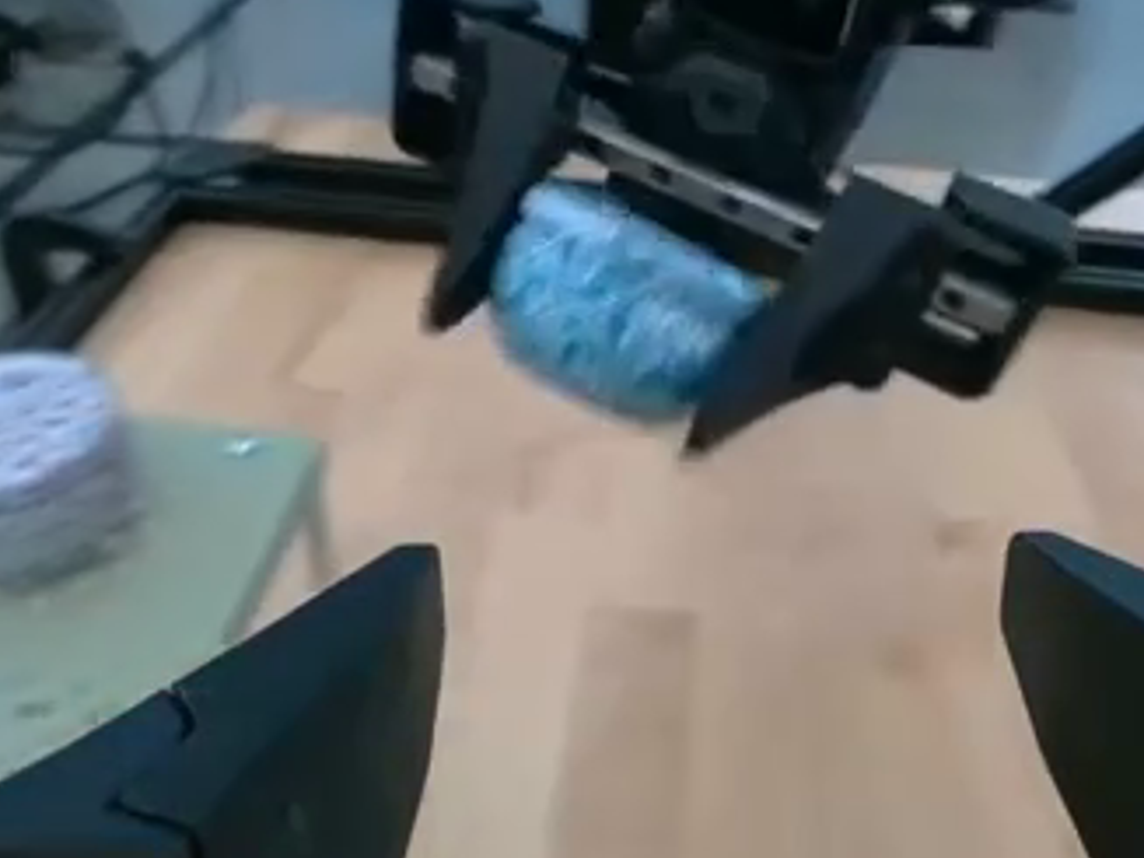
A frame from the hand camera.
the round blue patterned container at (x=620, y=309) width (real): 5 cm
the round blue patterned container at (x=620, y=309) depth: 24 cm
